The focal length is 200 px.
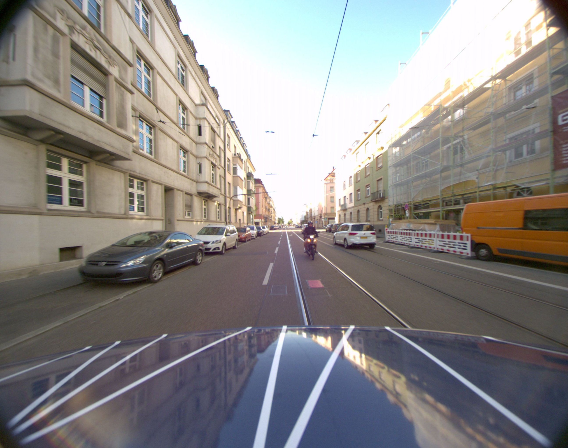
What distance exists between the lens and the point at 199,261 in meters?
8.41

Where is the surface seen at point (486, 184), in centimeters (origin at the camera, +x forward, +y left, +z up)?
(1068, -1077, 223)

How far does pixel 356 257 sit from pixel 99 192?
1152cm

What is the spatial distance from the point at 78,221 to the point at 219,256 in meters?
5.83

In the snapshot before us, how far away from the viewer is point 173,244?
267 inches

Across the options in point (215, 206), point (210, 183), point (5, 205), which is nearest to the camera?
point (5, 205)

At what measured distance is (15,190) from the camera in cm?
554

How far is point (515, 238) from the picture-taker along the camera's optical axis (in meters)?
6.86

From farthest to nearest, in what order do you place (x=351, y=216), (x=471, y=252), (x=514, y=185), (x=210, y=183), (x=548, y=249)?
1. (x=351, y=216)
2. (x=210, y=183)
3. (x=514, y=185)
4. (x=471, y=252)
5. (x=548, y=249)

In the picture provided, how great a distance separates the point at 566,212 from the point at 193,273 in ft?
38.4

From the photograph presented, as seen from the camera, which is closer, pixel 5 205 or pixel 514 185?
pixel 5 205

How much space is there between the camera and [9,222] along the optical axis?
540 centimetres

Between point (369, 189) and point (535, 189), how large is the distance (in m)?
20.5

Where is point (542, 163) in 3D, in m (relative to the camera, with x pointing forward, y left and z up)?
(9.75, -12.60, 3.07)

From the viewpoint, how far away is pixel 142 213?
10.7m

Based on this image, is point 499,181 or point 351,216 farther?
point 351,216

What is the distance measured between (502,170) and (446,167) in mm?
2661

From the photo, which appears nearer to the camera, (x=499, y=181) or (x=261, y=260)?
(x=261, y=260)

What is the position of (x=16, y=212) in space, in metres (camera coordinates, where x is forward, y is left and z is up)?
(5.56, 7.49, 0.39)

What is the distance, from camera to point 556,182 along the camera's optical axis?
7.86 meters

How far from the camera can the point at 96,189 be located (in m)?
7.89

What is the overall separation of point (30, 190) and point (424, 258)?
1465 cm

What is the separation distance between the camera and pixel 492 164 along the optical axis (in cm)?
1094
